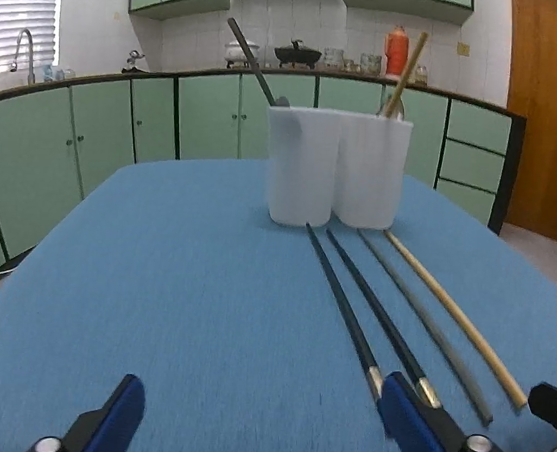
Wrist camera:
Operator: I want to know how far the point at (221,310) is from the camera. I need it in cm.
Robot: 21.0 centimeters
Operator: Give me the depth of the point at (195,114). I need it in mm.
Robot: 2036 millimeters
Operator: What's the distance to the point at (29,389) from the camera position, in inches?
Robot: 5.1 inches
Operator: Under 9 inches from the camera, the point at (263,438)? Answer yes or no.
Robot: yes
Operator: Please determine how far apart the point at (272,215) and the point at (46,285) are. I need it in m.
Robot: 0.230 meters
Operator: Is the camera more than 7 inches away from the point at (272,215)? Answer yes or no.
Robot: yes
